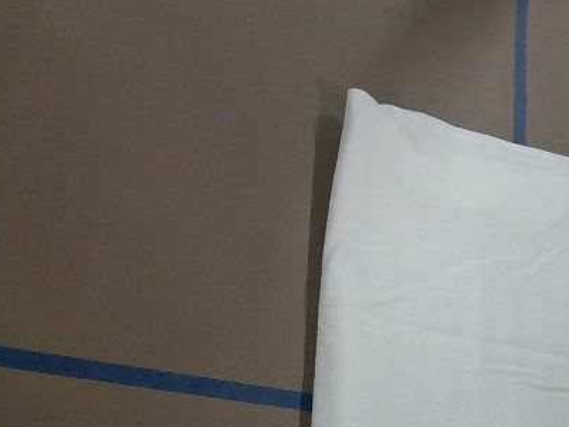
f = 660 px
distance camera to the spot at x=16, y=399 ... 0.328 m
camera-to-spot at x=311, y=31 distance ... 0.451 m
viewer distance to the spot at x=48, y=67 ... 0.391 m
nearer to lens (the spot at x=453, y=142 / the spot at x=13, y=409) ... the spot at x=13, y=409
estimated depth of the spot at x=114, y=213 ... 0.372 m
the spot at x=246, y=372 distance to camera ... 0.363 m
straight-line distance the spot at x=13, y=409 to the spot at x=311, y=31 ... 0.294 m
